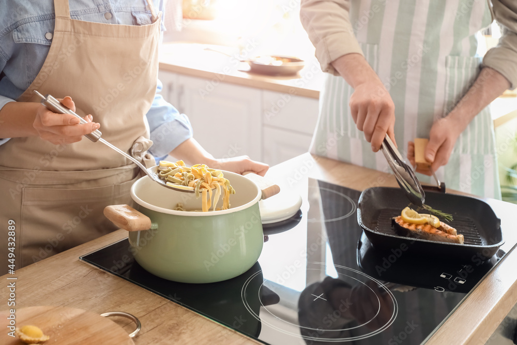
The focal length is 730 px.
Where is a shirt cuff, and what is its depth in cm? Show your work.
Location: (335, 50)
Opposite edges: (318, 60), (354, 38)
Size in the image = √((354 − 318)² + (60 − 38)²) = 42 px
True size ≈ 9.8 cm
Distance = focal length × true size ÷ size in the image = 730 × 9.8 ÷ 42 = 170.3 cm
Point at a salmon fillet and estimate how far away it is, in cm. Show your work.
Location: (427, 231)
Opposite edges: (393, 225), (463, 238)
Size in the image = √((463 − 393)² + (238 − 225)²) = 71 px
True size ≈ 13.2 cm
Distance = focal length × true size ÷ size in the image = 730 × 13.2 ÷ 71 = 135.7 cm
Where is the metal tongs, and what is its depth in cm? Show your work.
Location: (403, 173)
Opposite edges: (384, 137), (422, 205)
Size in the image = √((422 − 384)² + (205 − 137)²) = 78 px
True size ≈ 15.6 cm
Distance = focal length × true size ÷ size in the image = 730 × 15.6 ÷ 78 = 146.0 cm
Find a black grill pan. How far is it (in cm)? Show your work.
Location: (453, 204)
Opposite edges: (357, 212), (502, 235)
Size in the image = √((502 − 357)² + (235 − 212)²) = 147 px
True size ≈ 29.1 cm
Distance = focal length × true size ÷ size in the image = 730 × 29.1 ÷ 147 = 144.5 cm
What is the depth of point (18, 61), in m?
1.327
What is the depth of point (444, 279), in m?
1.255
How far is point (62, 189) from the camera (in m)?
1.419
